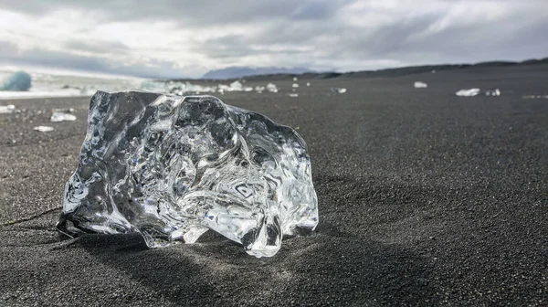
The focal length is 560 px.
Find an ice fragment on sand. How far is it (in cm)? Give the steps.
Position in the image: (189, 174)
Edges: (79, 161), (313, 188)
Size in the image = sqrt((313 - 79)^2 + (188 - 161)^2) = 236 px
True size ≈ 38.0 cm
Depth = focal length * true size / size in the image = 560 * 38.0 / 236 = 90.2 cm
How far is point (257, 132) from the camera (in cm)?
92.8
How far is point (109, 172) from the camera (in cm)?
92.8
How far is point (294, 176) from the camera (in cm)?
95.2
